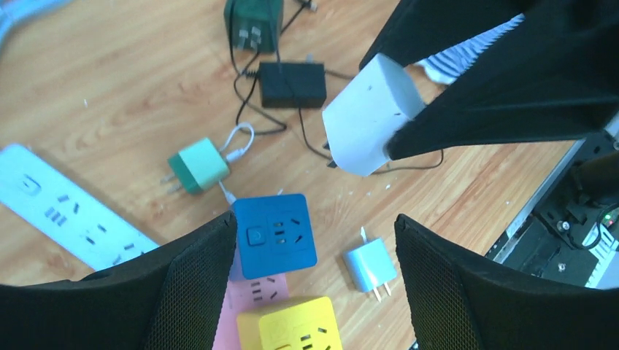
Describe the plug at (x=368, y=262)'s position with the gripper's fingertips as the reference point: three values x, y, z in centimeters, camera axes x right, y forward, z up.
5.3, 16.2, -6.4
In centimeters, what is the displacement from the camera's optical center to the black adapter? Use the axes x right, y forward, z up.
-2.4, 34.2, 9.9
